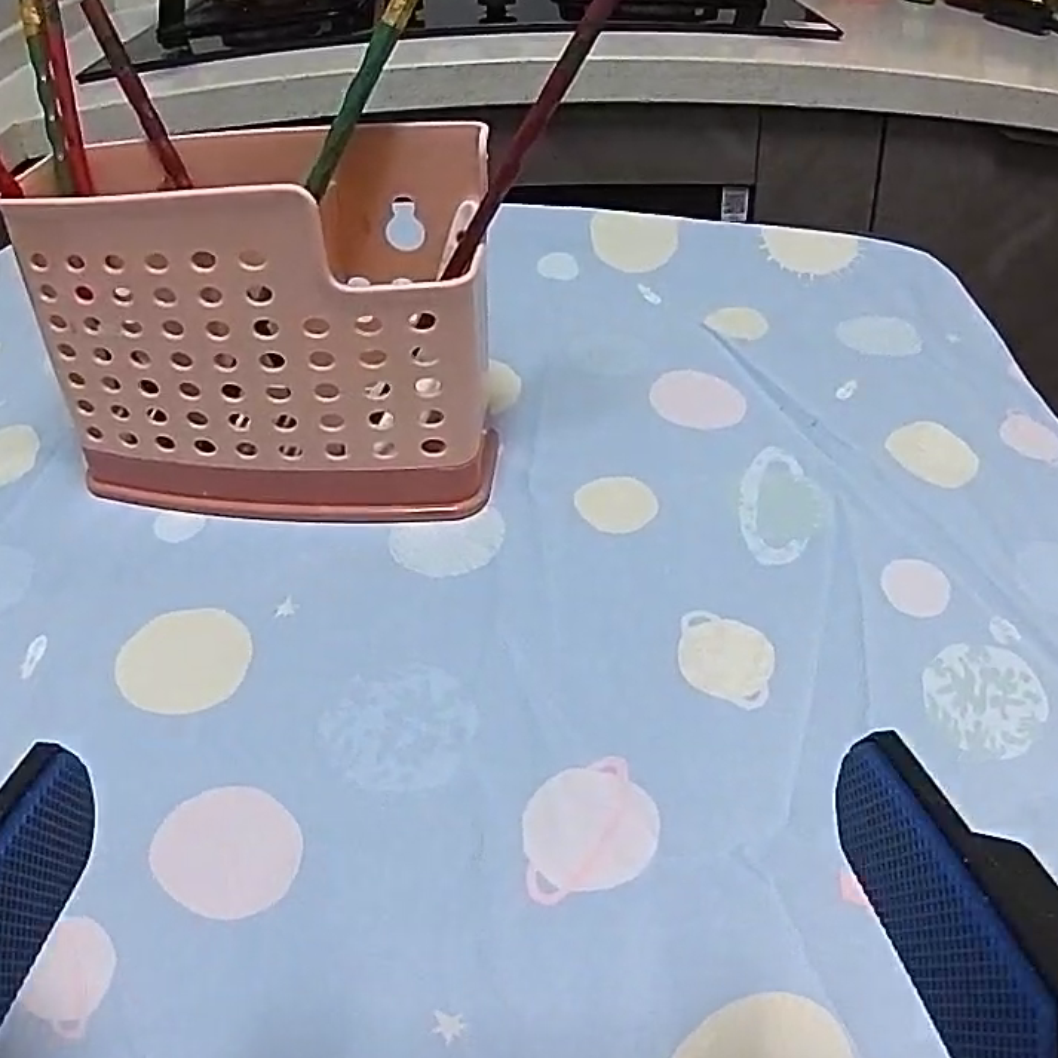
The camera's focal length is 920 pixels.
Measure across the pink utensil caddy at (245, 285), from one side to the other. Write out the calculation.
True span ≈ 15.9 cm
Edges: (240, 130), (253, 516)
Span in pixels = sqrt((253 - 240)^2 + (516 - 130)^2) = 386 px
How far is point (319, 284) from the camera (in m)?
0.308
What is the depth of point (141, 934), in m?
0.240
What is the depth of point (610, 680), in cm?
30.4
